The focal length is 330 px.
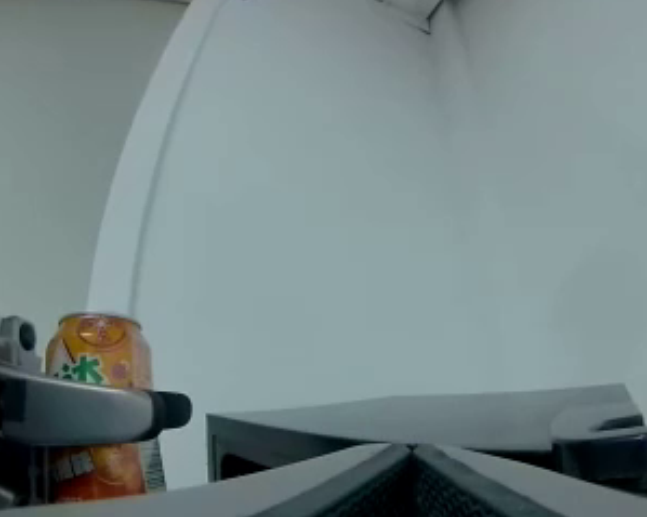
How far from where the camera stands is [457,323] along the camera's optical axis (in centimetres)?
93.5

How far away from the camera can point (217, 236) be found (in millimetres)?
830

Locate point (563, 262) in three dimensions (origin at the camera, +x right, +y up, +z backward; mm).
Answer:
(616, 0, -701)

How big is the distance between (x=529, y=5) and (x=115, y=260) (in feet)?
4.816

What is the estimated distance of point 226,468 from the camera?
25.9cm

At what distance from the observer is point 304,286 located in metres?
0.848

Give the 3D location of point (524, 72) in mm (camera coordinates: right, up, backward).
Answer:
(623, 642, -880)

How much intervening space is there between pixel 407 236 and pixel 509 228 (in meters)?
0.320

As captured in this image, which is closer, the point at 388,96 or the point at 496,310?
the point at 496,310

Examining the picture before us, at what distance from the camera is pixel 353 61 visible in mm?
1173

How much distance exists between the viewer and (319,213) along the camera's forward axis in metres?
0.926

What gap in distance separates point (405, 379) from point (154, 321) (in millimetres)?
639

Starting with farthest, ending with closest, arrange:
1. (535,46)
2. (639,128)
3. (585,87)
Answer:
(535,46) > (585,87) > (639,128)

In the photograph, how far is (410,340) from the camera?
873 mm

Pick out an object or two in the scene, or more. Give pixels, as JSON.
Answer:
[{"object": "fridge", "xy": [429, 431]}, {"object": "can", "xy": [102, 342]}]

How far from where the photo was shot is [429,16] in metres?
1.404

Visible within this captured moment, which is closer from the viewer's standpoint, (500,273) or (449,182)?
(500,273)

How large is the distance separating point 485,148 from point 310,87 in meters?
0.629
